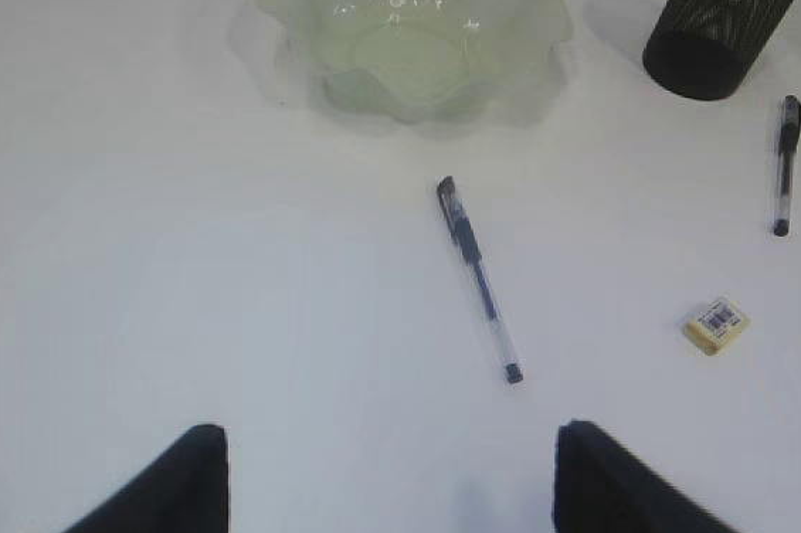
How far is the small eraser at [720, 322] from where the fingertips are?
13.8 inches
